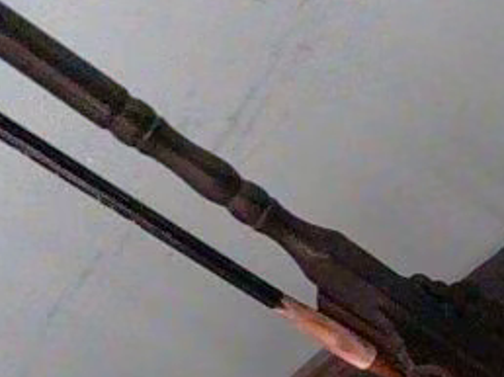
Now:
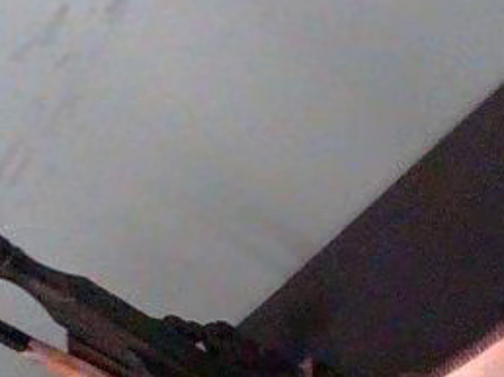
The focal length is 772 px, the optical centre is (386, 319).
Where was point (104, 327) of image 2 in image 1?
[355, 285]
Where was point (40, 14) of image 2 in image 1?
out of view
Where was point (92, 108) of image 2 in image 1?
[330, 50]
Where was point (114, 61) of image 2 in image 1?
out of view
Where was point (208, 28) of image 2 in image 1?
out of view
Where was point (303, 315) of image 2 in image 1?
out of view
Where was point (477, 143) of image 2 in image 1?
out of view
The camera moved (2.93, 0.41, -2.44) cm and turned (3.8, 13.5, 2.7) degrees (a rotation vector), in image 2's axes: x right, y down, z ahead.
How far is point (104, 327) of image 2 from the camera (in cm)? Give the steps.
Match in image 1: (355, 285)
Lens distortion: small
With the camera's turn undone = (355, 285) rotated by (-3.8, -13.5, -2.7) degrees = (167, 342)
Parallax in x = 167 - 104 = 63 px
Pixels from centre = 167 - 386 = -219 px
Depth = (focal length * move right - pixels from centre * move ahead) / parallax = (772 * 2.93 - (-219) * (-2.44)) / 63 = (2261.96 - 534.36) / 63 = 1727.6 / 63 = 27.4 cm
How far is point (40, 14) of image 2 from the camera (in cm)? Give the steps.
Match in image 1: out of view, so can't triangulate
Depth by eye ≈ 36.2 cm
